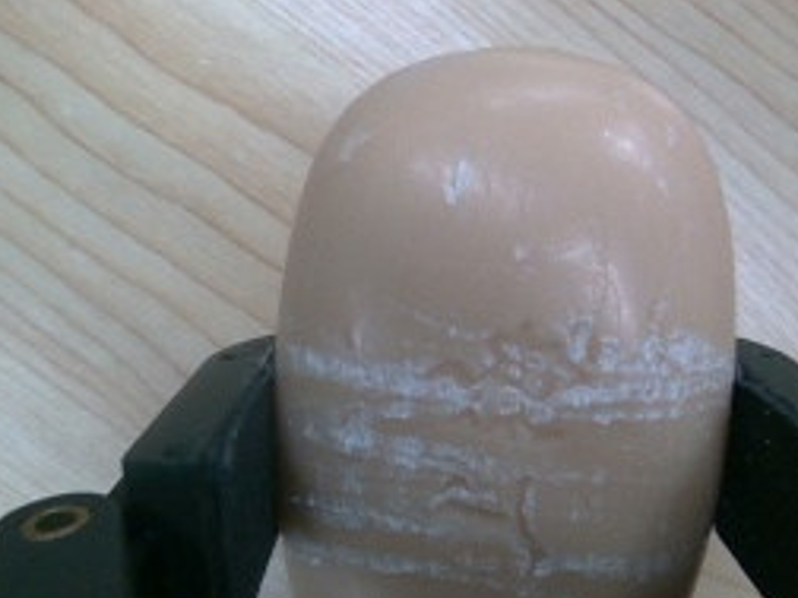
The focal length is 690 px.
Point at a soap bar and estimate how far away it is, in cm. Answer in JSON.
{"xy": [505, 330], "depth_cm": 7.3}
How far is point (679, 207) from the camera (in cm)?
7.6
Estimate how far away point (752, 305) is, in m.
0.140
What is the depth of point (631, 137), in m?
0.075
